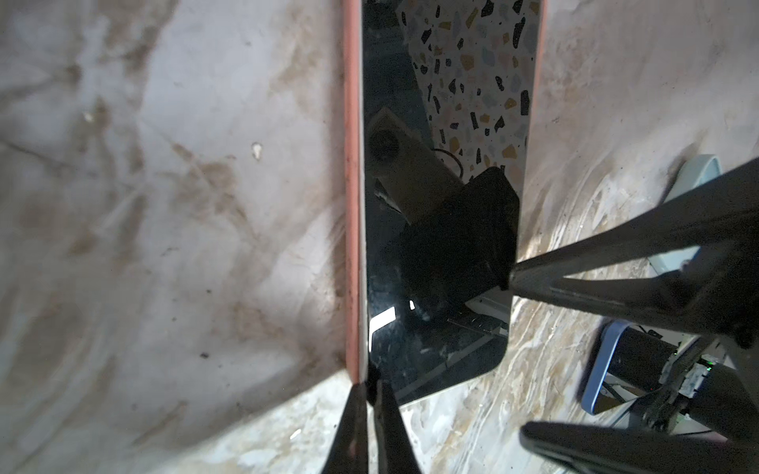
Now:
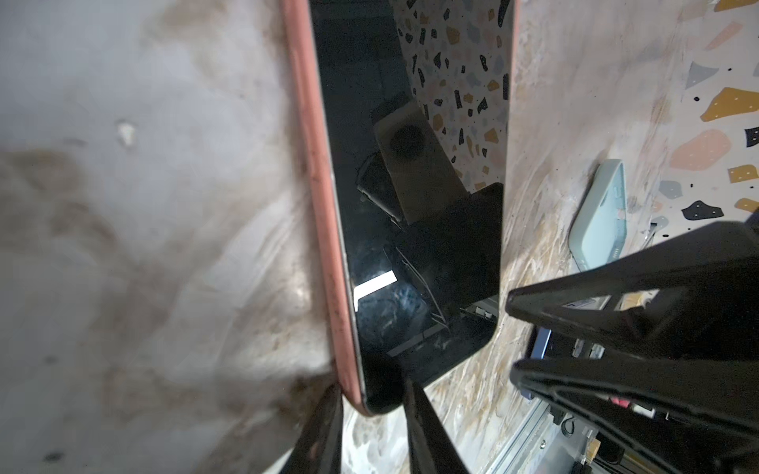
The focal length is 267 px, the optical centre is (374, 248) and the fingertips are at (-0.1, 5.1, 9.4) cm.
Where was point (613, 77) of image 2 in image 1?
[700, 65]
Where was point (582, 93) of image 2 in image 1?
[654, 86]
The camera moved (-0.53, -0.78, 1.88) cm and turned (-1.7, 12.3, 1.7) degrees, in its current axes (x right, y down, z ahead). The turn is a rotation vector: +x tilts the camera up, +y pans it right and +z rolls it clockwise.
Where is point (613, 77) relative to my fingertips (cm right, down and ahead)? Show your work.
In image 1: (700, 65)
Lens distortion: small
Corrected for the turn = (700, 65) rotated by (1.7, -12.3, -1.7) degrees = (585, 83)
Disparity in x = 585 − 613 = -28 px
Pixels from centre = 585 − 374 = 211 px
Depth = (focal length × move right − pixels from centre × move ahead) / disparity = (267 × (-0.53) − 211 × 1.88) / (-28) = (-141.51 − 396.68) / (-28) = -538.19 / (-28) = 19.2 cm
Right of the camera ≈ 17.2 cm
Down from the camera ≈ -11.6 cm
From the fingertips = (right, down, depth) − fingertips = (17.2, -11.6, 19.2) − (-0.1, 5.1, 9.4) = (17.3, -16.7, 9.8) cm
Between the fingers? no
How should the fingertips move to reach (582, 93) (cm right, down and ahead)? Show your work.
In image 1: (654, 86)
Lens distortion: small
Corrected for the turn = (654, 86) rotated by (1.7, -12.3, -1.7) degrees = (554, 97)
Disparity in x = 554 − 582 = -28 px
Pixels from centre = 554 − 374 = 180 px
Depth = (focal length × move right − pixels from centre × move ahead) / disparity = (267 × (-0.53) − 180 × 1.88) / (-28) = (-141.51 − 338.4) / (-28) = -479.91 / (-28) = 17.1 cm
Right of the camera ≈ 13.4 cm
Down from the camera ≈ -9.3 cm
From the fingertips = (right, down, depth) − fingertips = (13.4, -9.3, 17.1) − (-0.1, 5.1, 9.4) = (13.5, -14.4, 7.7) cm
Between the fingers? no
